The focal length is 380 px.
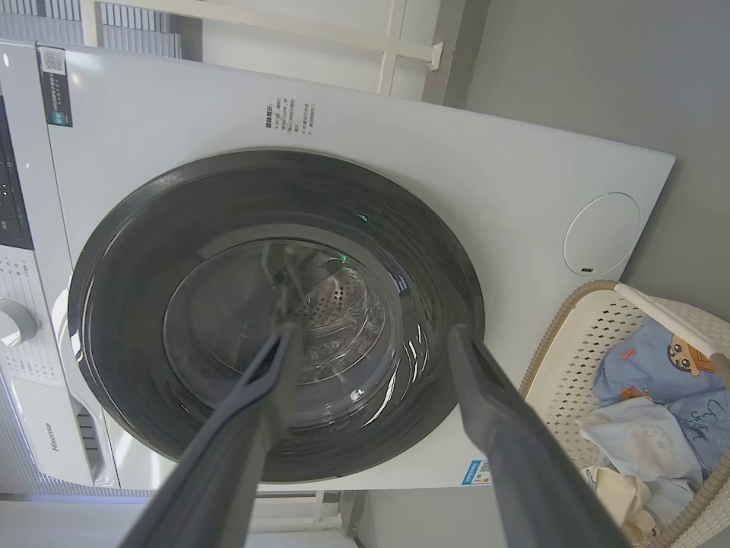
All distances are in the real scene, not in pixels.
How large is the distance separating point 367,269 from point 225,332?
0.21m

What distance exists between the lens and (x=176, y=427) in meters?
0.47

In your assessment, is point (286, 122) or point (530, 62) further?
point (530, 62)

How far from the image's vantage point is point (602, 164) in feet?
1.35

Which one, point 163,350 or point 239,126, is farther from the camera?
point 163,350

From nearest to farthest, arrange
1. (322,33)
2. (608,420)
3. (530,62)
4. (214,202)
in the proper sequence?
(214,202) < (608,420) < (530,62) < (322,33)

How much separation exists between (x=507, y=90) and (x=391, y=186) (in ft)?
2.23

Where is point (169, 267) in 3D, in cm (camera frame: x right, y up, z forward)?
(-19.8, 0.7, 37.7)

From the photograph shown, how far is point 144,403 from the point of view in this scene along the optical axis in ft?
1.45

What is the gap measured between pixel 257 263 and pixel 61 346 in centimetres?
24.1

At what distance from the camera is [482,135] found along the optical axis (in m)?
0.38

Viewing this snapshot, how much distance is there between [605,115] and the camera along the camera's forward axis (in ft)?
1.85

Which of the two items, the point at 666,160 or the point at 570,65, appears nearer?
the point at 666,160

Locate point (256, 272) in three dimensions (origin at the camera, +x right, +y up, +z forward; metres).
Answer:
(-0.130, 0.002, 0.449)

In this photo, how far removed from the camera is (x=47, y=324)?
1.323 ft

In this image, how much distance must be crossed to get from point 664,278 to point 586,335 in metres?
0.12

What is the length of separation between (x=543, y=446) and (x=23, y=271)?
0.50 m

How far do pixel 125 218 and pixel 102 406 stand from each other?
0.28 m

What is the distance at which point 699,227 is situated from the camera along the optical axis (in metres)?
0.42

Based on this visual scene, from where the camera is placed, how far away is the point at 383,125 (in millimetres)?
358

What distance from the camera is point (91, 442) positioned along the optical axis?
490mm

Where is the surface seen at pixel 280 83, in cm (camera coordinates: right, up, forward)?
(-7.6, 17.0, 33.1)

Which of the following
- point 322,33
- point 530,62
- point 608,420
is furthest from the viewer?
point 322,33
